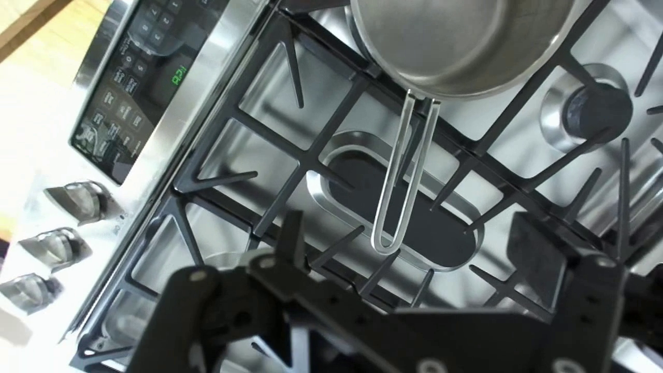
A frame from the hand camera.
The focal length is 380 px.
Distance, the pot @ (461, 41) to pixel (267, 259)? Answer in a sentence. Answer: They're about 36.1 centimeters apart.
Is the pot @ (461, 41) more than 20 centimeters from where the picture was taken? Answer: yes
between pixel (529, 58) and pixel (195, 90) which is further from camera
Answer in a sentence. Answer: Pixel (195, 90) sits farther back.
Give me the depth of pixel (322, 133). Tell me briefly. Answer: 40.4 centimeters, roughly.
Distance of pixel (267, 259) from the lens? Tell me briefly. Answer: Roughly 11.5 centimeters.
